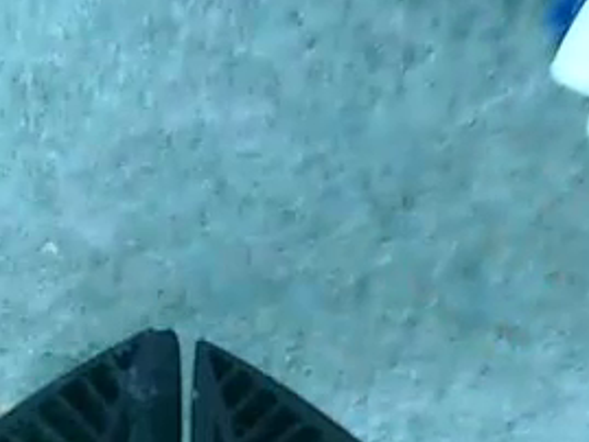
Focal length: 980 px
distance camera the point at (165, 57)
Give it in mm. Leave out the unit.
188

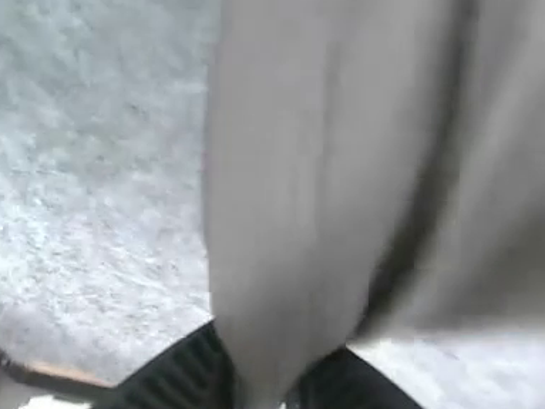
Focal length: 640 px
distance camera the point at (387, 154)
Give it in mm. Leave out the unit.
129

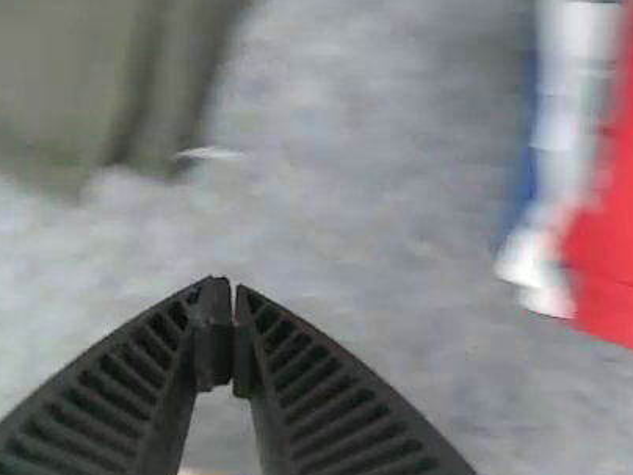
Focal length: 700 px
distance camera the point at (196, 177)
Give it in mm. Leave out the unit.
244

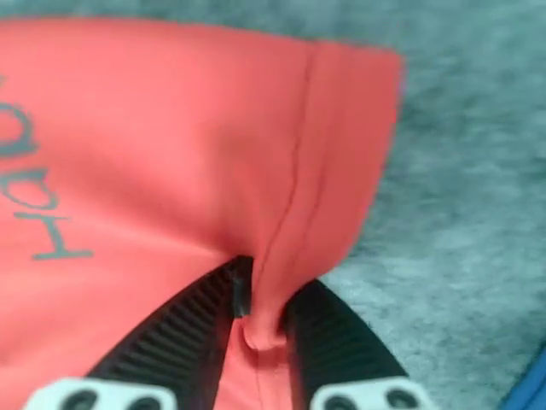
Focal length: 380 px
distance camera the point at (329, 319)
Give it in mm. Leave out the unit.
101

